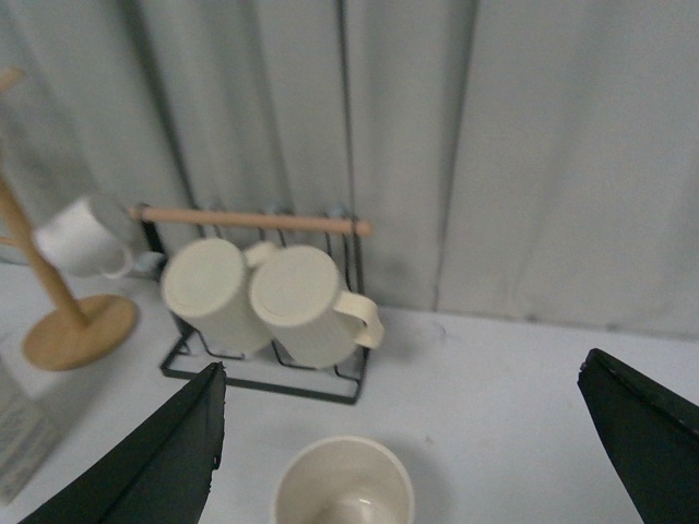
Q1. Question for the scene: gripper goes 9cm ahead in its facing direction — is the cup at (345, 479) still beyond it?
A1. yes

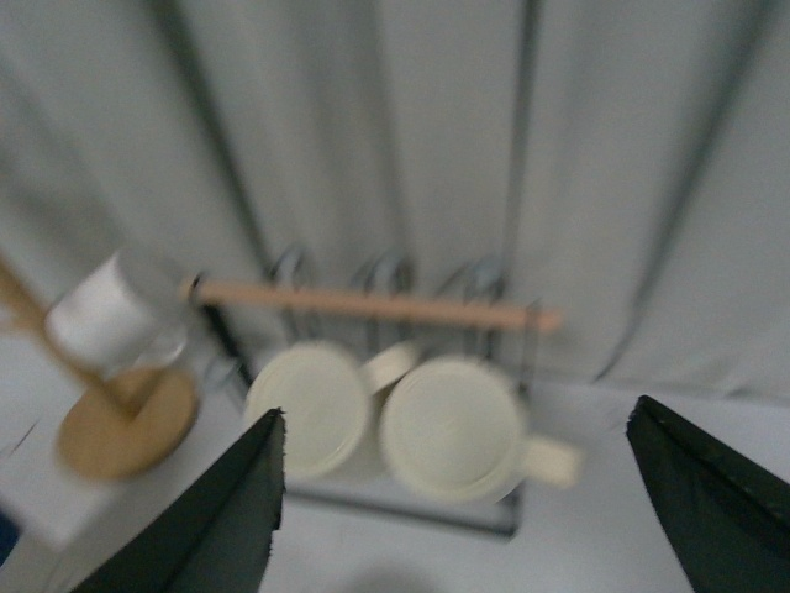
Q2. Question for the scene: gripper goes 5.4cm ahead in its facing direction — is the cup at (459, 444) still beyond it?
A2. yes

